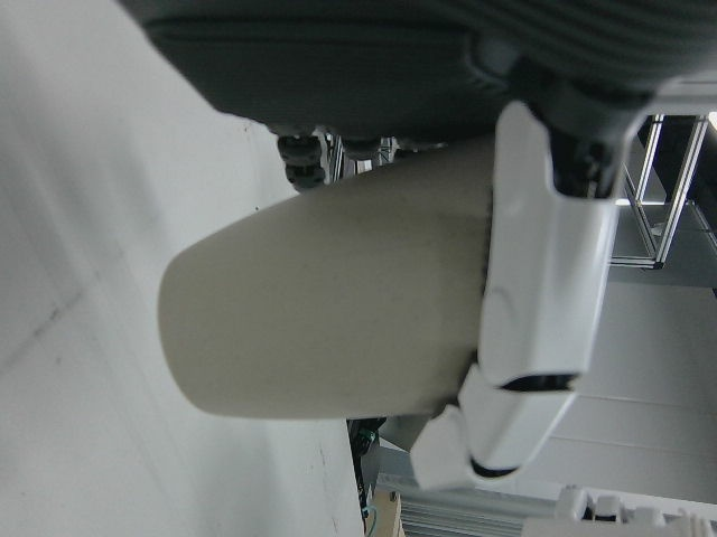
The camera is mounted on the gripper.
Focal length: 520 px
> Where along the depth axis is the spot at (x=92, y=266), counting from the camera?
Approx. 10.8in
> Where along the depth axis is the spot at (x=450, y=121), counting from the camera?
Approx. 3.7in
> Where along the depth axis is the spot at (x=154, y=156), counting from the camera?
Approx. 12.5in
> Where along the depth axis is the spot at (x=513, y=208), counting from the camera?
Approx. 3.2in
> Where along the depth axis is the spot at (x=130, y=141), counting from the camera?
Approx. 11.7in
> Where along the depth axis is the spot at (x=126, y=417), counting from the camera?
Approx. 12.1in
